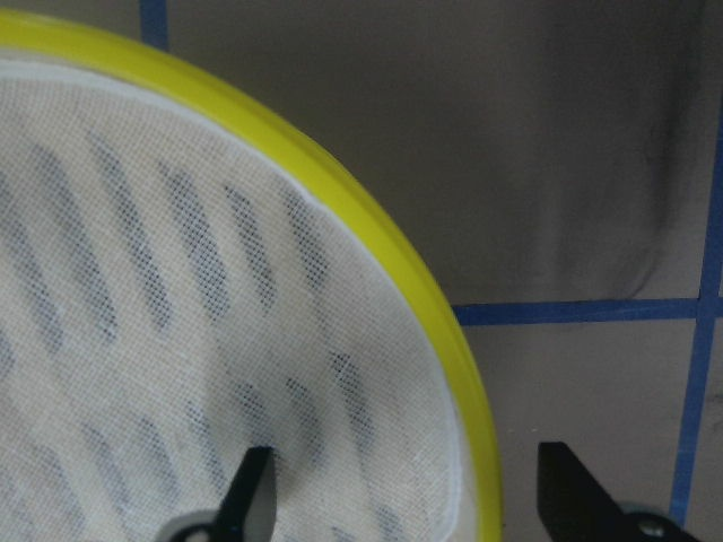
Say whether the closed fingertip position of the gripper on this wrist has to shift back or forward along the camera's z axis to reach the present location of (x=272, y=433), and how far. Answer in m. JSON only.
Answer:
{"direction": "back", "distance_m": 0.018}

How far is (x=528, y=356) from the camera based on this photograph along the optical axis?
0.239 m

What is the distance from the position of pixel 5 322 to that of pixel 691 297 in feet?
0.868

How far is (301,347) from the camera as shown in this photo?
0.137 meters

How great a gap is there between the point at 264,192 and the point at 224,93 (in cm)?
2.6

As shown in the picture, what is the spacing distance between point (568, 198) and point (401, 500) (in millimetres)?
146

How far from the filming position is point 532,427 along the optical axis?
247mm

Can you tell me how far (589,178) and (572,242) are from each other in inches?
1.10

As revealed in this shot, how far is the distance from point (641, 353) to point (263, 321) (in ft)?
0.626

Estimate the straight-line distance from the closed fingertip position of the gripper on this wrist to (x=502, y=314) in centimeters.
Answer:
9.7

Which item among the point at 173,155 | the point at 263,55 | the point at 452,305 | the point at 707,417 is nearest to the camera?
the point at 173,155

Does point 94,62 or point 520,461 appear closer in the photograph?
point 94,62

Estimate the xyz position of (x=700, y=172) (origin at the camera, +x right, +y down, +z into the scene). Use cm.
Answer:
(14.6, -4.2, 22.9)

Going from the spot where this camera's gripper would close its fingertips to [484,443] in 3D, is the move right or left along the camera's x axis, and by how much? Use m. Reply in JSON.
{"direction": "right", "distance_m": 0.019}

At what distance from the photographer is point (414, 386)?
0.136 metres

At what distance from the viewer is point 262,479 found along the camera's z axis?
0.430ft

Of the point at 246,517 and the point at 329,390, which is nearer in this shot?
the point at 246,517

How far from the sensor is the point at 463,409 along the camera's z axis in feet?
0.426

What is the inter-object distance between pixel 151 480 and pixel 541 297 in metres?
0.170

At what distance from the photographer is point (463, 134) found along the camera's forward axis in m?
0.216

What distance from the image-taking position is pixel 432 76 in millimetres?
210

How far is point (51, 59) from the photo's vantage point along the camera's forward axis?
0.317 ft

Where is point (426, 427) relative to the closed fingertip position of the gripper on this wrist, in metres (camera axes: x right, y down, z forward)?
(0.005, -0.017, -0.020)

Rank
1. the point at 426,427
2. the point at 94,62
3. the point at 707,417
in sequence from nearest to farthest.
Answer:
the point at 94,62 < the point at 426,427 < the point at 707,417

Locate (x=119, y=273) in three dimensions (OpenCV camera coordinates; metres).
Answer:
(-0.062, 0.002, 0.129)

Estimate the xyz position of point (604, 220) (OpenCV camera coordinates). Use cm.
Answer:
(10.4, -2.1, 22.9)

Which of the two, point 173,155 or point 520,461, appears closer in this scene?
point 173,155
